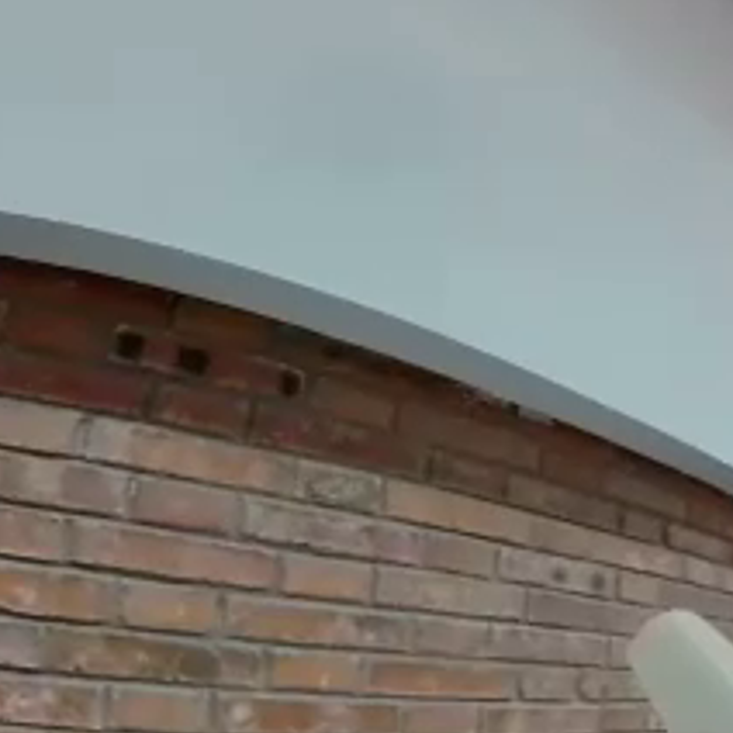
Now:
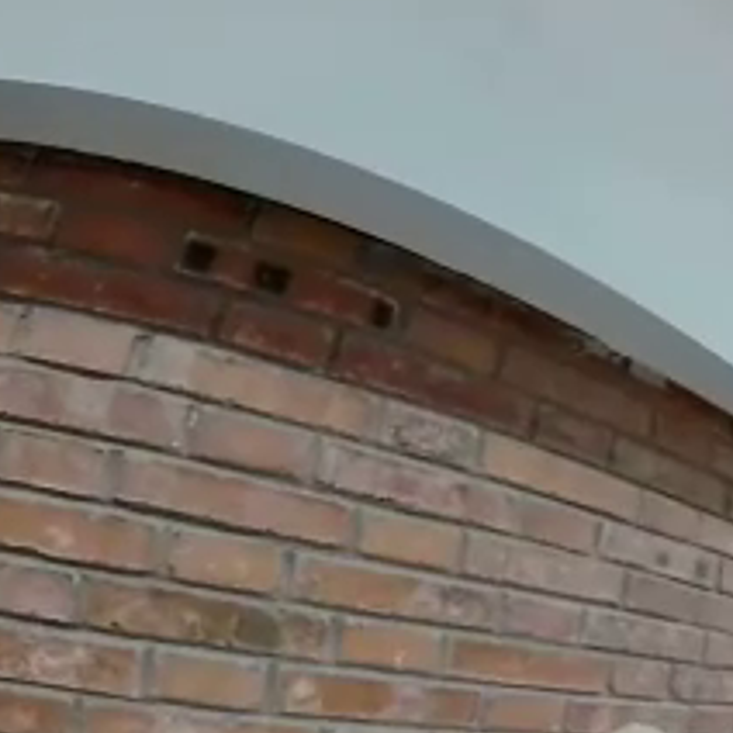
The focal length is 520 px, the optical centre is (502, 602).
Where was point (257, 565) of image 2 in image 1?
[195, 609]
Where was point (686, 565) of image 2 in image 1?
[584, 579]
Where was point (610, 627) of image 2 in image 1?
[515, 640]
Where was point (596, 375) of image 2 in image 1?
[486, 420]
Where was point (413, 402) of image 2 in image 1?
[321, 459]
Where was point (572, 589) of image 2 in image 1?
[476, 609]
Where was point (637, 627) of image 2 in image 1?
[541, 638]
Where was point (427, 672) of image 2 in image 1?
[350, 691]
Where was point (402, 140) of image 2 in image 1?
[292, 241]
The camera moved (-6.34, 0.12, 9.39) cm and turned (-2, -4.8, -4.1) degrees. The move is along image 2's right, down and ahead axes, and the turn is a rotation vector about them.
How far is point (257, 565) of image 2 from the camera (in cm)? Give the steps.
Match in image 1: (195, 609)
Lens distortion: too large to triangulate
Estimated depth ~ 48.9 cm
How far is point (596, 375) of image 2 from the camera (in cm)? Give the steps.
Match in image 1: (486, 420)
Lens distortion: too large to triangulate
Estimated depth ~ 65.0 cm
